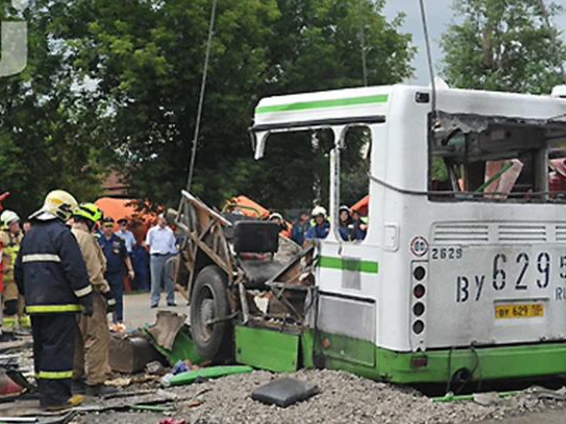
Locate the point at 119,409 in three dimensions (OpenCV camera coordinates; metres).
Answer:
(-1.34, 1.62, 8.38)

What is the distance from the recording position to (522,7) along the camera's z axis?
162 feet

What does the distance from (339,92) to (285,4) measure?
2382 centimetres

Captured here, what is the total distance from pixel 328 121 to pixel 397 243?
139cm

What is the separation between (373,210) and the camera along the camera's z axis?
7991 millimetres

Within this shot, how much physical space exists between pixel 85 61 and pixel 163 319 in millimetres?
17635

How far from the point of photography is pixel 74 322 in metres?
8.94

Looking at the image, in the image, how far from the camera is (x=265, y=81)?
29895 mm

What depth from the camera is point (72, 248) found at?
878 centimetres

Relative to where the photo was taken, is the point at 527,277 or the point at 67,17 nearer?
the point at 527,277

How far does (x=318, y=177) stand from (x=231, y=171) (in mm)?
18863

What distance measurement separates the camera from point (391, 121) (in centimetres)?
785

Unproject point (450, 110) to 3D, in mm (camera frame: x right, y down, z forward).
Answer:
(1331, -803, 8025)

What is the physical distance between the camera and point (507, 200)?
8246 millimetres

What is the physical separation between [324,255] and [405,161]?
4.20ft

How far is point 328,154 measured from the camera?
8.72 meters

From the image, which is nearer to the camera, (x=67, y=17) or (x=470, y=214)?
(x=470, y=214)

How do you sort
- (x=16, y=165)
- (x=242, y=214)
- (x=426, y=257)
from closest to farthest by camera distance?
(x=426, y=257), (x=242, y=214), (x=16, y=165)

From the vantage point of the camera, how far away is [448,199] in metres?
7.91

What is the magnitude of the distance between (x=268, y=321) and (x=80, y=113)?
2060 centimetres

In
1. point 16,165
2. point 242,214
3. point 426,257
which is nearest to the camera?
point 426,257

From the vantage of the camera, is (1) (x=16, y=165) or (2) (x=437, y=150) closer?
(2) (x=437, y=150)

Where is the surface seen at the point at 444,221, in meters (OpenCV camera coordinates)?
(1.26, 0.07, 7.85)
